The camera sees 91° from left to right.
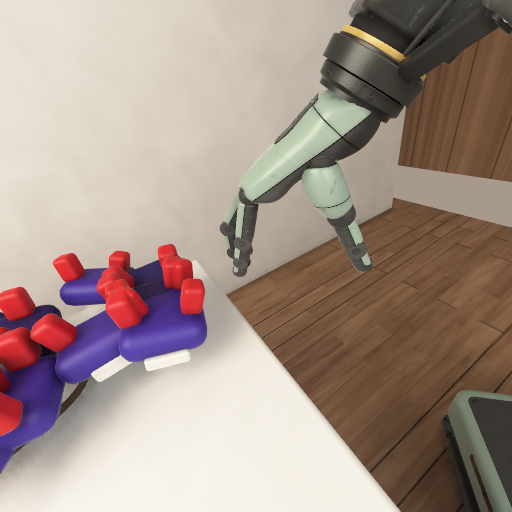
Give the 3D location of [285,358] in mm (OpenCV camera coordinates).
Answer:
(148, 515, 1265)

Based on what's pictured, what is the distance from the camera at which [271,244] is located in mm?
1748

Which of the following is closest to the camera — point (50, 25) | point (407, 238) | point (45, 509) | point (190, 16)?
point (45, 509)

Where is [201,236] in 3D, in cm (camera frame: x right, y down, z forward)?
(-31.2, -11.2, 144.4)

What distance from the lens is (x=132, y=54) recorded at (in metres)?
0.971

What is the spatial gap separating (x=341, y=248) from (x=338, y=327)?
0.767 metres

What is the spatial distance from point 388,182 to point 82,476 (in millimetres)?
2447

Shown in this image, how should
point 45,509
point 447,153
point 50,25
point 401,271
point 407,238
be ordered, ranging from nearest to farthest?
point 45,509, point 50,25, point 401,271, point 407,238, point 447,153

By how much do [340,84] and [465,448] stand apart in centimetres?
102.6

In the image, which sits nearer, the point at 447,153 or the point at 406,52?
the point at 406,52

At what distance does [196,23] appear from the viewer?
40.68 inches

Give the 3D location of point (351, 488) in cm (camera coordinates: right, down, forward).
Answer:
(11.0, 26.7, 29.0)

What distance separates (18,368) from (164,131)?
41.77 inches

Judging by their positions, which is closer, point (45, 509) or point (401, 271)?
point (45, 509)

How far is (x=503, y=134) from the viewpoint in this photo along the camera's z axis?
2264mm

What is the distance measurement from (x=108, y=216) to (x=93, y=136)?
33.3 cm

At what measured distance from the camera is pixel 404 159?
3.102 meters

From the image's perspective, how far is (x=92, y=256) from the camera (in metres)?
1.191

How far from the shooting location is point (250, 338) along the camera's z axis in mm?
485

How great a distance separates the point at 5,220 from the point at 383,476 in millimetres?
1661

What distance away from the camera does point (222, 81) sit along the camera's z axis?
117.1cm

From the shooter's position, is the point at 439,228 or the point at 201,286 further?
the point at 439,228

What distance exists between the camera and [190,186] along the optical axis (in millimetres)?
1294
